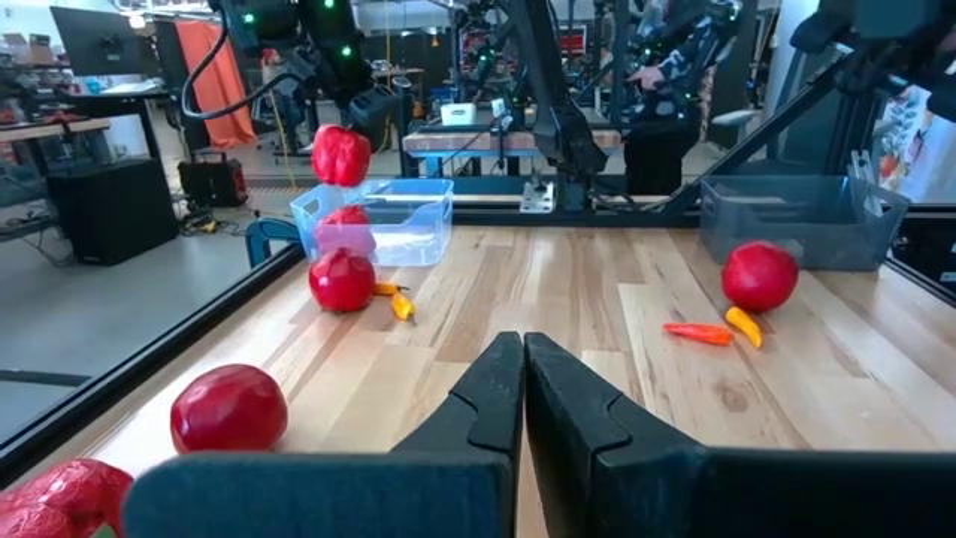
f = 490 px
Horizontally, the red tomato seen at column 230, row 413 is offset from the gripper to the left.
The fingertips would draw level with the small red pepper seen at column 714, row 335 after a forward move of 11.1 in.
The up/down move of the end effector in its own frame that lines it up with the red tomato seen at column 230, row 413 is 4.8 in down.
To bring the tool in line with the small red pepper seen at column 714, row 335, nudge it right.
Along the gripper's pointing direction, the red tomato seen at column 230, row 413 lies ahead of the fingertips by 5.7 in.
